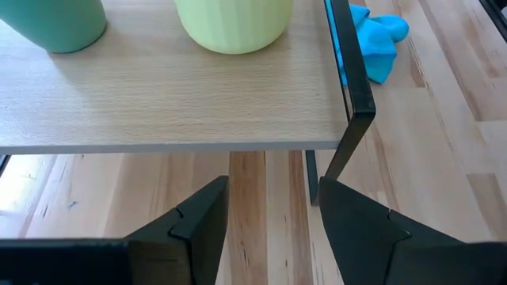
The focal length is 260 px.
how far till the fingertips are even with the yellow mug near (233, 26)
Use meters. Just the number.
0.081
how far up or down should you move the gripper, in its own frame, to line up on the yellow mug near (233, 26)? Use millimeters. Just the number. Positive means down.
-71
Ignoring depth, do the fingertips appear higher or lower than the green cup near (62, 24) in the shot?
lower
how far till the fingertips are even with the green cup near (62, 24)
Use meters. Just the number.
0.100
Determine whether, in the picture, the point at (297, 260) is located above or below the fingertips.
below
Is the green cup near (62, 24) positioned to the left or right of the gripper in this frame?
left
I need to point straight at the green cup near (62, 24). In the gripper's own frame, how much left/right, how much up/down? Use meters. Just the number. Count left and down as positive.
[0.146, -0.074]
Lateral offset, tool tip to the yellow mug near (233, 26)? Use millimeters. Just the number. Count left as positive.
24
